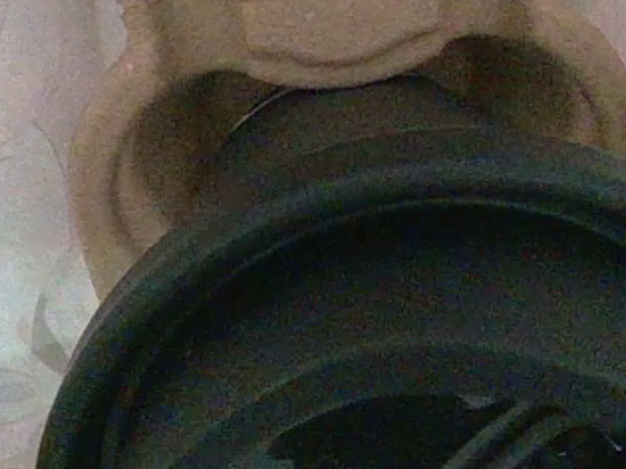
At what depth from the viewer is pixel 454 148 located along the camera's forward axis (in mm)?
82

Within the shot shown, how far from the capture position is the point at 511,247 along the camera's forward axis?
0.265 ft

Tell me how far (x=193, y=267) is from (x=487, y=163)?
3.3cm

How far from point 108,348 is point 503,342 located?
42 mm

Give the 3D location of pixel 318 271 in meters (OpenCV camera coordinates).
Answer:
(0.001, 0.004, 0.082)

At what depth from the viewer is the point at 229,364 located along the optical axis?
3.08 inches

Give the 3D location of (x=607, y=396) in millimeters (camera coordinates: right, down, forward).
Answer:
(26, 14, 69)

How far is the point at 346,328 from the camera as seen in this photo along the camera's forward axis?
2.87 inches

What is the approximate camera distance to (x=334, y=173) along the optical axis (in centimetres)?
8.2

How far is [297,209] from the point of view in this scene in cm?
8.2

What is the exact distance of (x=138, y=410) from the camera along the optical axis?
89 mm

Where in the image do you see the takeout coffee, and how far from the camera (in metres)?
(420, 362), 0.069 metres

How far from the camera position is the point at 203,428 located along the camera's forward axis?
75mm

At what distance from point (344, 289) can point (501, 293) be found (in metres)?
0.015
